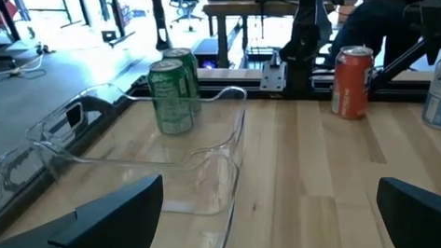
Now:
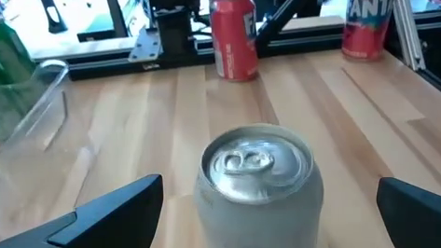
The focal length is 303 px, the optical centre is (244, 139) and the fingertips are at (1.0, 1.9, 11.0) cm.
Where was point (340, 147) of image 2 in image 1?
[436, 185]
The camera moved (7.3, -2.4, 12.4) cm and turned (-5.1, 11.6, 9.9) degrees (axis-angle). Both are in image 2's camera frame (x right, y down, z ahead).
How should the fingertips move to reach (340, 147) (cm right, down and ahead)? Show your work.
Match in image 1: (436, 185)
Lens distortion: small, but the point shifts too little to triangulate reliably
Depth: about 32.9 cm
Right of the camera = (x - centre x) * depth / focal length = (340 - 244) * 32.9 / 303 = 10.4 cm
Down from the camera = (y - centre y) * depth / focal length = (147 - 139) * 32.9 / 303 = 0.9 cm
Offset = (right, down, depth) - fingertips = (10.4, 0.9, 32.9) - (1.0, 1.9, 11.0) = (9.4, -1.0, 21.9) cm
Between the fingers? no
